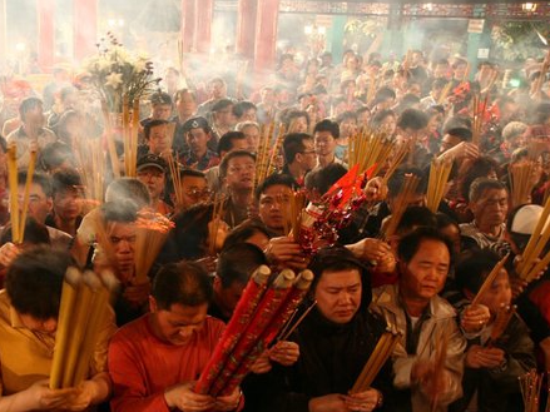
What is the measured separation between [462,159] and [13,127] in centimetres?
451

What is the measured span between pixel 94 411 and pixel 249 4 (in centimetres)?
1103

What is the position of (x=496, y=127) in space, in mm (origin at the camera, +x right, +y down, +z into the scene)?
(2392, -867, 7864)

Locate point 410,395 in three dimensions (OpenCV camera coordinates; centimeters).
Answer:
(51, 74, 264)

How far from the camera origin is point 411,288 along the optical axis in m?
2.72

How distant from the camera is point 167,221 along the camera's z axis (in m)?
3.11

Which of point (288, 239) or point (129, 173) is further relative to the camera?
point (129, 173)

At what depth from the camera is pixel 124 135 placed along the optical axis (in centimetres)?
400

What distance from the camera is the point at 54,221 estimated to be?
3.79 m

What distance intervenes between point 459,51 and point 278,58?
3992 millimetres

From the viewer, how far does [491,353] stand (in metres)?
2.64

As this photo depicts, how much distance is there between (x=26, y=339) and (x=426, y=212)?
6.91ft

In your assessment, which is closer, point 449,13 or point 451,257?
point 451,257

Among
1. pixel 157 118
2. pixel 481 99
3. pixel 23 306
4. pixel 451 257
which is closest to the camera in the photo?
pixel 23 306

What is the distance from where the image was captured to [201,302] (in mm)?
1971

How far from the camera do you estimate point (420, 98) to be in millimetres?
9488

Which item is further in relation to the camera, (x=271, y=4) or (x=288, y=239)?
(x=271, y=4)

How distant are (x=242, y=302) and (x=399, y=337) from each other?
1.02 metres

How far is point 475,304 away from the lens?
2.63 meters

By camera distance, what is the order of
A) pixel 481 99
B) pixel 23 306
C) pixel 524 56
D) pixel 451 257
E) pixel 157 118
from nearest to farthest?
1. pixel 23 306
2. pixel 451 257
3. pixel 157 118
4. pixel 481 99
5. pixel 524 56

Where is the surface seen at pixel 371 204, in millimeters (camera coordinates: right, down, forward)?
(560, -3, 4127)

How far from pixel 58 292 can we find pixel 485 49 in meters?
11.2

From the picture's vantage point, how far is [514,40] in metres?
11.4
